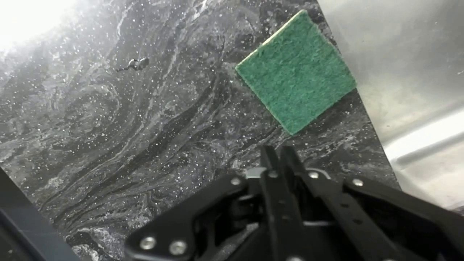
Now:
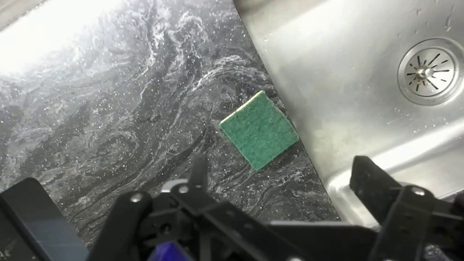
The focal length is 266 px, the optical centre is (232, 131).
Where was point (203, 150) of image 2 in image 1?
[212, 110]
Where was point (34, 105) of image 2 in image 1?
out of view
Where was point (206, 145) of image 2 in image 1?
[216, 102]
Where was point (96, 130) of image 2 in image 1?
[60, 85]
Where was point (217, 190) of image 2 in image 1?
[234, 165]
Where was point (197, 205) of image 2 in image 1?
on the gripper
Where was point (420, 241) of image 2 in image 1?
on the gripper
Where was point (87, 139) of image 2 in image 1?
[50, 99]
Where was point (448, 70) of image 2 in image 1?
out of view
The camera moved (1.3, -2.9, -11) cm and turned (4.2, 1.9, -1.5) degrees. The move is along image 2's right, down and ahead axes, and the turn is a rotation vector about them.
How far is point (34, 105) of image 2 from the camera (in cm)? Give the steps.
Same point in image 1: out of view, so can't triangulate
Estimated depth ≈ 35.3 cm
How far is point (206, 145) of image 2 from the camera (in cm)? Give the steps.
Same point in image 1: (216, 102)
Lens distortion: small
Without the rotation = (216, 102) rotated by (-4.2, -1.9, 1.5) degrees = (208, 121)
Parallax in y = 121 − 145 = -24 px
Pixels from centre = 121 − 131 = -10 px
Depth = (focal length × move down − pixels from centre × move ahead) / parallax = (266 × (-2.9) − (-10) × (-11)) / (-24) = (-771.4 − 110) / (-24) = -881.4 / (-24) = 36.7 cm
